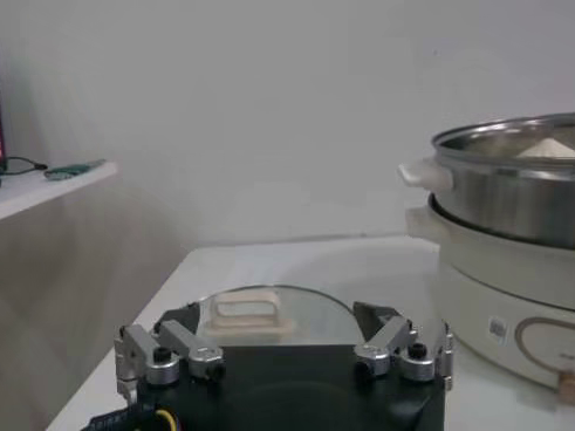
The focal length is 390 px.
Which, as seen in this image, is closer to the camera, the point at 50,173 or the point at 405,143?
the point at 50,173

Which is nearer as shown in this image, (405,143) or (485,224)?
(485,224)

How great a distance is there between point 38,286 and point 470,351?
3.055 feet

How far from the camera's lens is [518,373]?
1.217 ft

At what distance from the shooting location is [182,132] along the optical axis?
0.75 meters

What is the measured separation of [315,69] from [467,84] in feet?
0.85

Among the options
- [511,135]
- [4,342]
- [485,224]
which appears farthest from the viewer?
[4,342]

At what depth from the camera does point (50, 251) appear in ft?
2.81

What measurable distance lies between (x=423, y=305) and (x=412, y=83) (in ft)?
1.25

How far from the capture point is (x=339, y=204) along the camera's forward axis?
30.15 inches

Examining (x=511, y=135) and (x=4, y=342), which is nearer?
(x=511, y=135)

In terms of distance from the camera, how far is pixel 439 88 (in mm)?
682

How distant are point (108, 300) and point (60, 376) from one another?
30.9cm

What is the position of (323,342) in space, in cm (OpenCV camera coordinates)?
(4.3, 15.4, 46.8)

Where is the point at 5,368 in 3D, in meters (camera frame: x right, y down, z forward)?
(-0.779, 0.421, 0.990)

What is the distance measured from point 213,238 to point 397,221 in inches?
14.77

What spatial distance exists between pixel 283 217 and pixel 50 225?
1.757 ft

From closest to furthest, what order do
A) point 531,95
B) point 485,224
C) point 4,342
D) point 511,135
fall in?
point 485,224 < point 511,135 < point 531,95 < point 4,342

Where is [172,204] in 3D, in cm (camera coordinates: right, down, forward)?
(-24.3, -2.3, 79.6)

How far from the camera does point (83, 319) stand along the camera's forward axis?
91.0 cm

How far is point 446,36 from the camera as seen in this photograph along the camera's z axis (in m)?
0.66

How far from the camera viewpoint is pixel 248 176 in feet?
2.50

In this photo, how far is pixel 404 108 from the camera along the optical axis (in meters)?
0.70
